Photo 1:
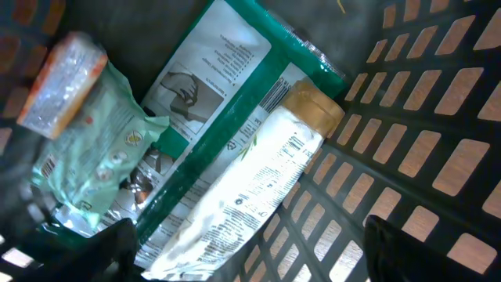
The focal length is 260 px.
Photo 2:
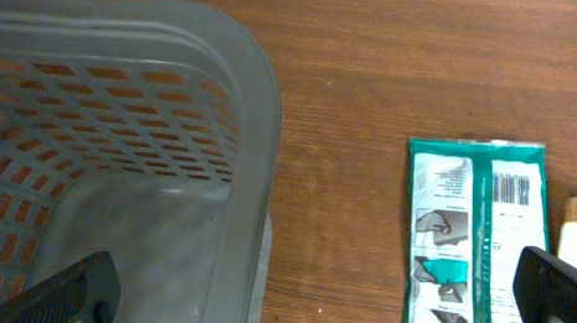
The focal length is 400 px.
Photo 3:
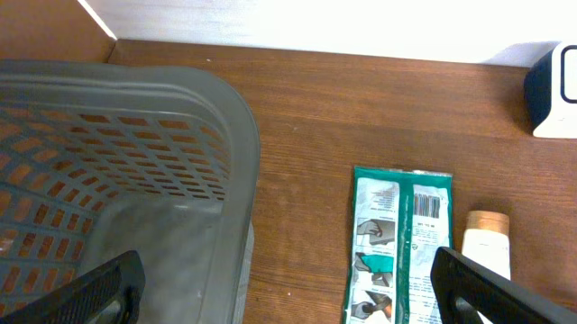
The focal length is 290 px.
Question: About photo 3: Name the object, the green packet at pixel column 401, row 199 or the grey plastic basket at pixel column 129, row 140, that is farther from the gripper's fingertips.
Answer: green packet

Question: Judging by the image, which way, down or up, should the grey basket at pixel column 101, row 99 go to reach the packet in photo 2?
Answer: down

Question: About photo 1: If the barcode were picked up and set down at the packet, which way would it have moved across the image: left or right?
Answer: left

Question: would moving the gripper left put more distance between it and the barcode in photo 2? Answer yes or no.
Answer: Yes

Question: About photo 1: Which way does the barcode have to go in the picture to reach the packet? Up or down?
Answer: down

